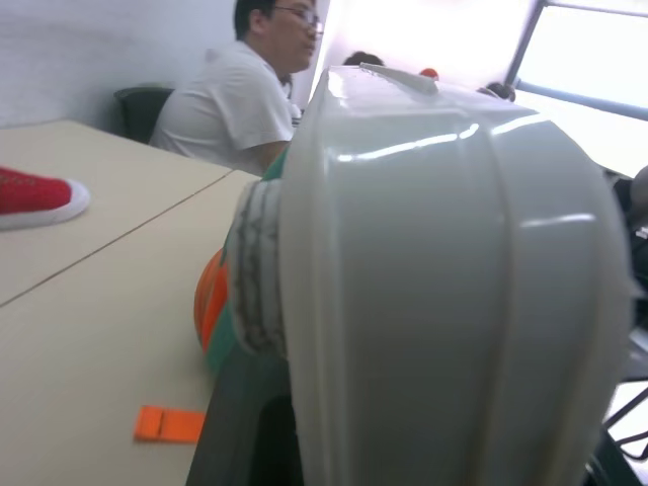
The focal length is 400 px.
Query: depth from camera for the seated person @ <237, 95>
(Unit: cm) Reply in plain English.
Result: The depth of the seated person @ <237, 95> is 95.4 cm.
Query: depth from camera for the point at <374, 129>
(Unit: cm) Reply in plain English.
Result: The depth of the point at <374, 129> is 6.1 cm.
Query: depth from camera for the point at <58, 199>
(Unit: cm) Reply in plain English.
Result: The depth of the point at <58, 199> is 45.5 cm.
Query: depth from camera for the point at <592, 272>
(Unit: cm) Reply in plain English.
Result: The depth of the point at <592, 272> is 5.1 cm.
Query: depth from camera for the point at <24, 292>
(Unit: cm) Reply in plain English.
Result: The depth of the point at <24, 292> is 33.7 cm.
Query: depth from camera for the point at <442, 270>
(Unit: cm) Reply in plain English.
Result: The depth of the point at <442, 270> is 5.1 cm.
